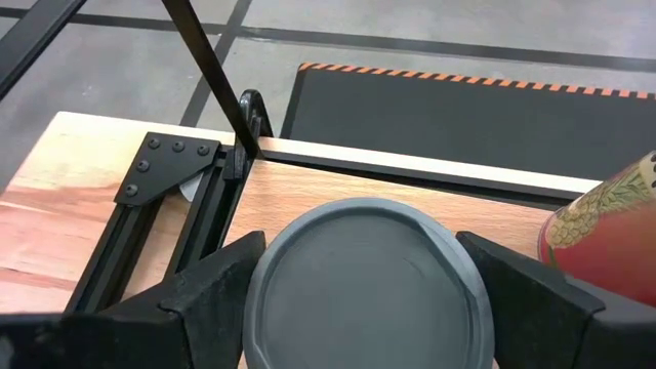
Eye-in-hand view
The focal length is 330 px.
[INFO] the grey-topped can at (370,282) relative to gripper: 0 cm right, then 0 cm down, then 2 cm back
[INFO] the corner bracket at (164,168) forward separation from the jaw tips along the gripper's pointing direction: 14 cm
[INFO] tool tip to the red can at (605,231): 11 cm
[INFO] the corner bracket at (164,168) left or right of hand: left
